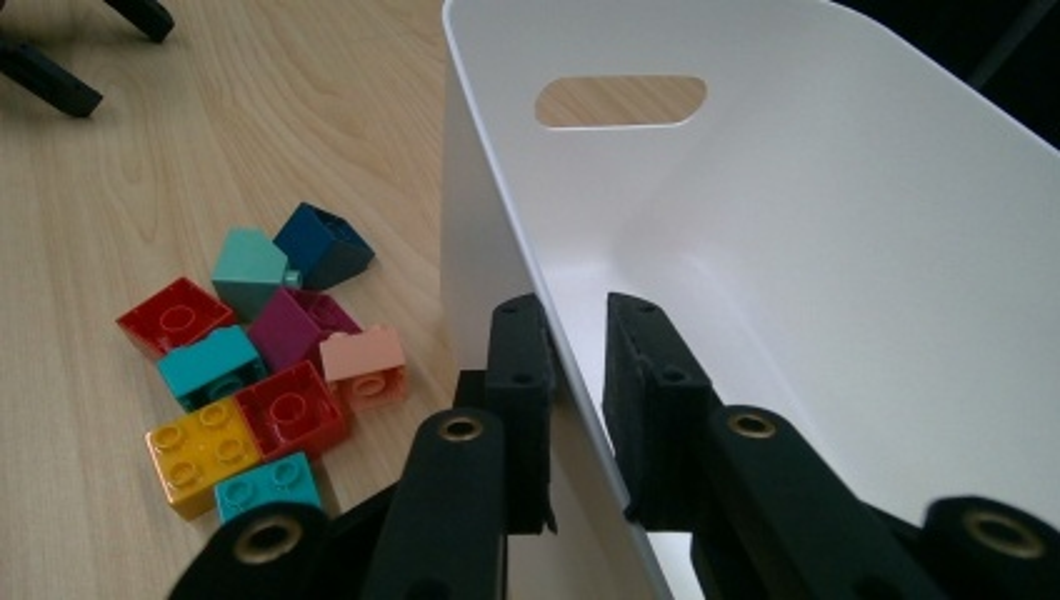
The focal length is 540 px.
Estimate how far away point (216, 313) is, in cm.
23.3
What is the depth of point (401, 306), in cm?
27.5
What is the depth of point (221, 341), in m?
0.213
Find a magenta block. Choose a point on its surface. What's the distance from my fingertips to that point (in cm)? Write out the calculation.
Where the fingertips would meet: at (571, 341), depth: about 11.2 cm
Magenta block: at (303, 316), depth: about 22.6 cm
Ahead = object depth - fingertip depth = 22.6 - 11.2 = 11.4 cm
Right of the fingertips: about -10.2 cm
Down from the fingertips: about -0.2 cm
Distance = sqrt(ahead^2 + right^2 + down^2) = sqrt(11.4^2 + (-10.2)^2 + (-0.2)^2) = 15.3 cm
